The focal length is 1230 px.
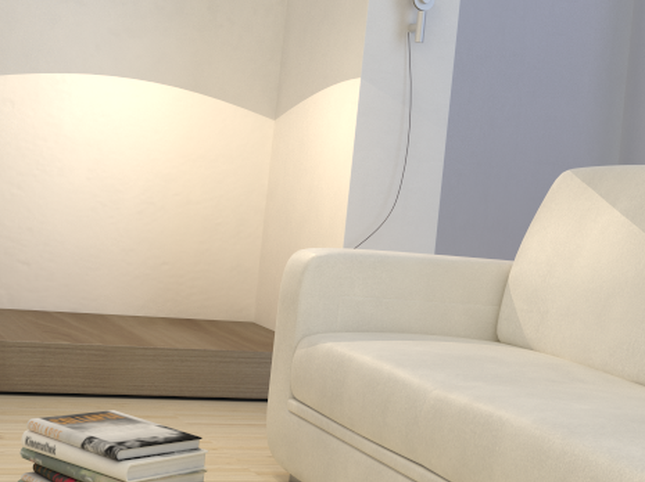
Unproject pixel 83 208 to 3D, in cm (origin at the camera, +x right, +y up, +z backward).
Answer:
(-87, 12, -445)

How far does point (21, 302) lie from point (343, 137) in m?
1.30

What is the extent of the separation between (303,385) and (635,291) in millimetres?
792

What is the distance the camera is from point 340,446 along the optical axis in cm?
275

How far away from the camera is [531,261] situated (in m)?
3.14

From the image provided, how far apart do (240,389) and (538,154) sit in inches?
125

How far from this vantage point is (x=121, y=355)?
12.5 feet

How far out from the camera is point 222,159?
4.65 m

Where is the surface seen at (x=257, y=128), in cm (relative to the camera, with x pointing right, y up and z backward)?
(-25, 43, -470)

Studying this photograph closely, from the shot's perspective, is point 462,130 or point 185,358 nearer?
point 185,358

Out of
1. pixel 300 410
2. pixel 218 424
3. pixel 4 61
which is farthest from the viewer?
pixel 4 61

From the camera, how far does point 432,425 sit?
239 cm

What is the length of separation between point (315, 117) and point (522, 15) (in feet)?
8.34

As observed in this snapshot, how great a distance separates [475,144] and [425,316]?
3442 mm

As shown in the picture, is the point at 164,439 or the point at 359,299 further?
the point at 359,299

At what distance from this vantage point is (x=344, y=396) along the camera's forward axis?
2715mm

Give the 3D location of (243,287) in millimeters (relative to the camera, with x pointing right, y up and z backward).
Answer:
(-303, -175, -4733)

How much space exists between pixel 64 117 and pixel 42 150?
0.47 ft

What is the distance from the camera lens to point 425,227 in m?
4.23

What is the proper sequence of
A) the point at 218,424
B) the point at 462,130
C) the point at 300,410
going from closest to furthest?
1. the point at 300,410
2. the point at 218,424
3. the point at 462,130

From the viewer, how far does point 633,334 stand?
2.74 metres

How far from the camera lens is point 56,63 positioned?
435cm

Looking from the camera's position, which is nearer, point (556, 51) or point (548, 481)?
point (548, 481)
